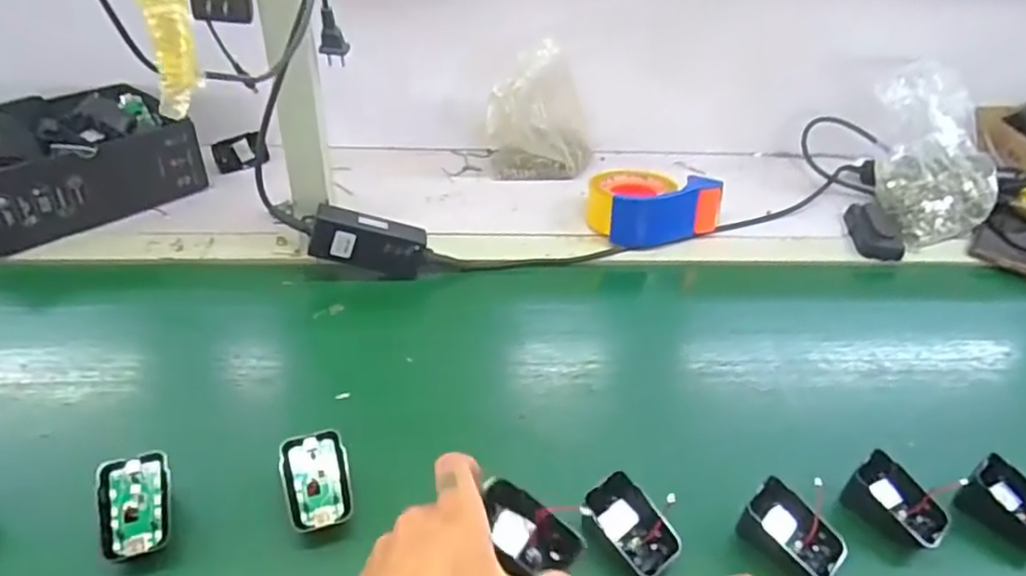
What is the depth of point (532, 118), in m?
0.831
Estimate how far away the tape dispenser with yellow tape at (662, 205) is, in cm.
79.3
